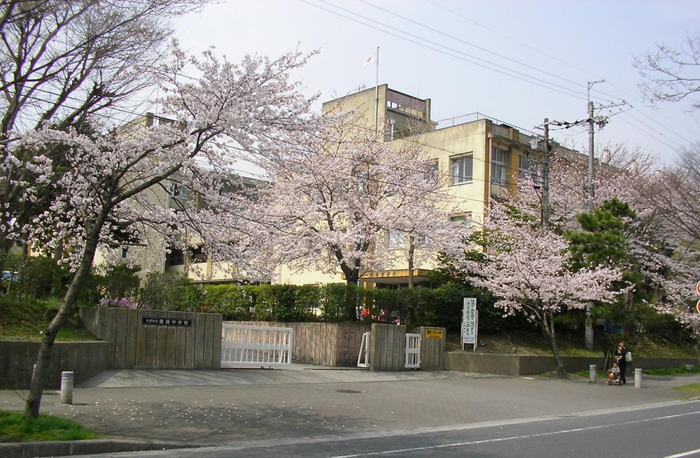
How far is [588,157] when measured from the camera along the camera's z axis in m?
32.4

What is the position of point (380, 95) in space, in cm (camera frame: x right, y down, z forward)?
(204, -895, 4256)

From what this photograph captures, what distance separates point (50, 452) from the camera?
8305 mm

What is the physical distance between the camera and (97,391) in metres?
13.5

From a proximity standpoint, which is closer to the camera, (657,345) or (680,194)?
(680,194)

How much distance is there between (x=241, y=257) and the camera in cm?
1272

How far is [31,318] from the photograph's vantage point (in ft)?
50.0

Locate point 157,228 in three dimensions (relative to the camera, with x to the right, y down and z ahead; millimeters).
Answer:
(-3799, -14, 12523)

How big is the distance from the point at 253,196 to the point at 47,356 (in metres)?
20.0

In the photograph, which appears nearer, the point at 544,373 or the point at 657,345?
the point at 544,373

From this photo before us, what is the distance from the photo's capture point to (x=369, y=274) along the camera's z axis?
35.1 m

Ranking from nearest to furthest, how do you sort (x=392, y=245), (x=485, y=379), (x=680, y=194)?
1. (x=485, y=379)
2. (x=680, y=194)
3. (x=392, y=245)

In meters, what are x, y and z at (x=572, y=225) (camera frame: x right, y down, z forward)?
(11.04, -0.17, 31.58)

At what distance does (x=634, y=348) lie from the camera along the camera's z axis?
30922 mm

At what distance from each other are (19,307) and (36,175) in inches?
128

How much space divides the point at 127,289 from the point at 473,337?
495 inches

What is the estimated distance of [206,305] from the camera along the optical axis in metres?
26.1

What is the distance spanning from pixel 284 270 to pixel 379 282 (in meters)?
6.33

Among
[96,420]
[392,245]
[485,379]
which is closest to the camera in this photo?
[96,420]

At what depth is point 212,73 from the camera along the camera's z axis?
11.7 meters

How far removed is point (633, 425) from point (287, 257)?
15.0 metres

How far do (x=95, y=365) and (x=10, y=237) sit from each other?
11.7 ft

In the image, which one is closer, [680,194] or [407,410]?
[407,410]
